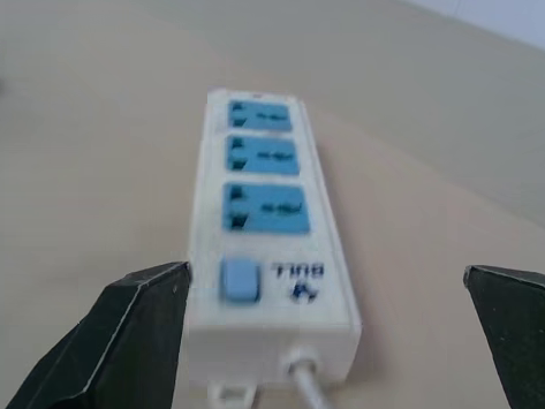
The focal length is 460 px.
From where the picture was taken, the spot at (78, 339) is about 2.6in away.
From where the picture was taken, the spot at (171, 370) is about 3.4in away.
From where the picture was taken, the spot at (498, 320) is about 3.4in away.
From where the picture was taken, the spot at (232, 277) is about 6.4in away.
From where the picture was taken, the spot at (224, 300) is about 6.2in away.
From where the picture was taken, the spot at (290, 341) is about 6.2in away.
